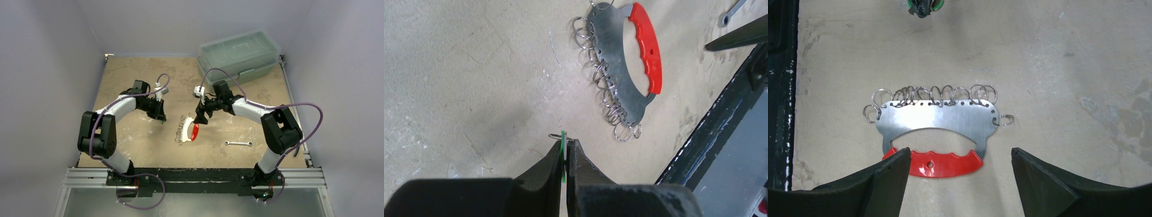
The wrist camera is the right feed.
<question>How much further along its pointing direction must the tool tip go to reach the level of the keys at (936, 95)?
[A] 10.9 cm [B] 7.2 cm</question>
<answer>A</answer>
<question>how much do we shift the wrist sideways to center the fingers on the keys at (936, 95)
[A] right by 2.9 cm [B] left by 2.9 cm</question>
<answer>B</answer>
